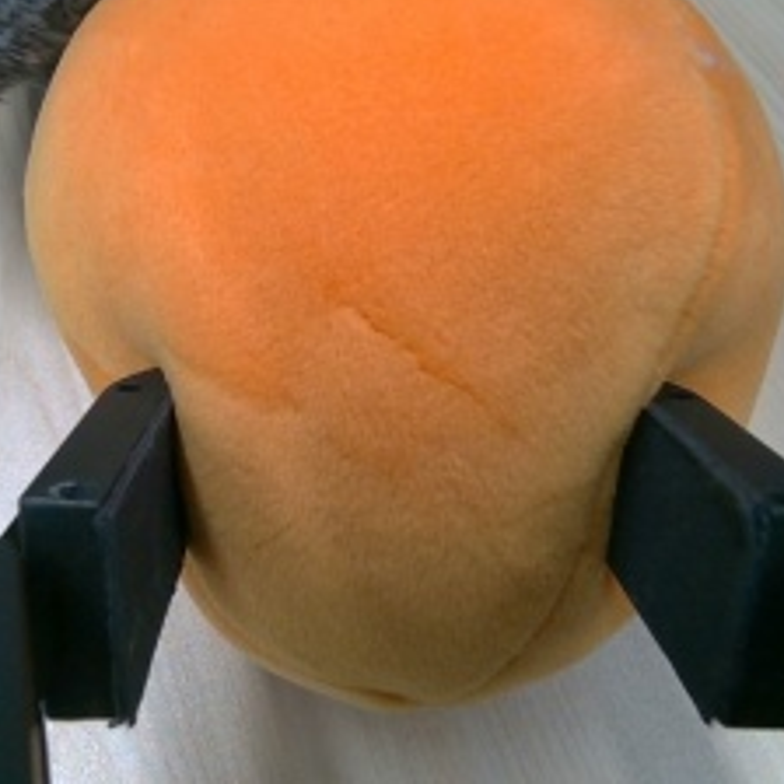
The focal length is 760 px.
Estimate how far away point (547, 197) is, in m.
0.080
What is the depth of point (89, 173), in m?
0.091
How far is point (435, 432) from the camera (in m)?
0.079
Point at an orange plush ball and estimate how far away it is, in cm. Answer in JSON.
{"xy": [404, 197], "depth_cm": 8.1}
